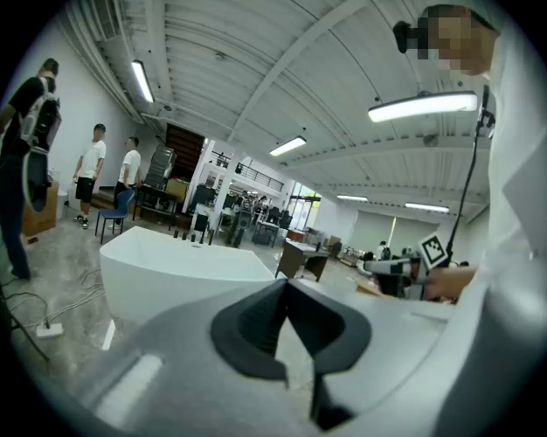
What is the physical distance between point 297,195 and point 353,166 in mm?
2848

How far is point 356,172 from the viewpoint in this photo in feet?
12.779

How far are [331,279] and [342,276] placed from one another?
83.6 centimetres

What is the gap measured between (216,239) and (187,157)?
3889 mm

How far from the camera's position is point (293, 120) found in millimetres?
2633

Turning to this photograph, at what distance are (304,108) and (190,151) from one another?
191.88 inches

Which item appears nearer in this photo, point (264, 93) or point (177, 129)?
point (264, 93)

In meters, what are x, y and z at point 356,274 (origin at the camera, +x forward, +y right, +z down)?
(4.890, 3.544, 2.485)

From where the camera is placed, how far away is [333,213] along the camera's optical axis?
20.294 feet

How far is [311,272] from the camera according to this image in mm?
3339

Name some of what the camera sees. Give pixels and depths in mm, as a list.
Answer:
- bathtub (175,271): 1049 mm

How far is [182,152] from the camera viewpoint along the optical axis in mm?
4592

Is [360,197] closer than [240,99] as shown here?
No

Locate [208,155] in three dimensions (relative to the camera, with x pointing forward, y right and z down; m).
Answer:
(4.572, -2.555, -2.442)

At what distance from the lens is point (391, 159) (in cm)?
242.7

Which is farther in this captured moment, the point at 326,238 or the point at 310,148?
the point at 326,238

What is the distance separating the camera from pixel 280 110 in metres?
2.424

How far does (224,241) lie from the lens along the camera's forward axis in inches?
166.63
